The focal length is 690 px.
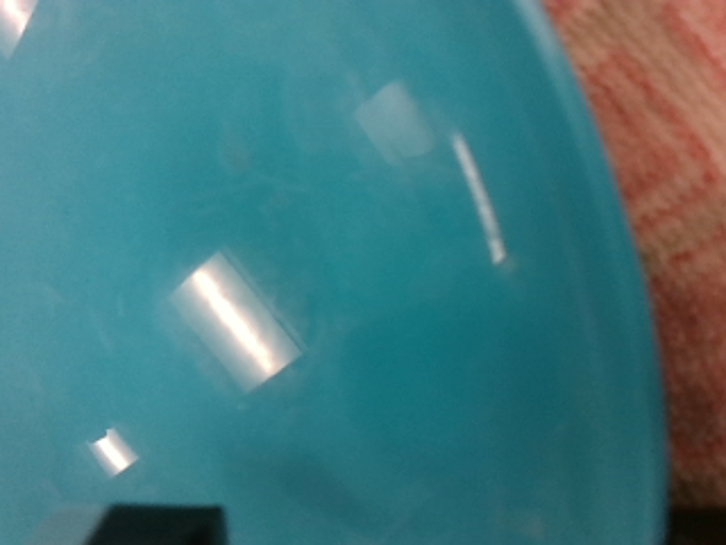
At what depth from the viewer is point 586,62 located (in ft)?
0.22

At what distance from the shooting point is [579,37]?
0.07m

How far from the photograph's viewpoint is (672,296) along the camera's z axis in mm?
69

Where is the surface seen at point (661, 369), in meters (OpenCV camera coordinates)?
(0.029, 0.010, 0.070)

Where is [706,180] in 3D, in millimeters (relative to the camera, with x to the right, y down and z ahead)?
(31, -9, 66)

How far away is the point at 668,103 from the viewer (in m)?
0.07

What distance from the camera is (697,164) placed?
0.218ft

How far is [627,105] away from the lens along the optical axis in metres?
0.07

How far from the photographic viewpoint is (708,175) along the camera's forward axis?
0.07 m

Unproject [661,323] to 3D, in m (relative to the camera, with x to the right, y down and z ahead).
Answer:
(0.029, 0.005, 0.070)

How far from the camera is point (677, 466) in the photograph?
2.81 inches

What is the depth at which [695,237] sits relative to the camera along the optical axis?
6.7cm
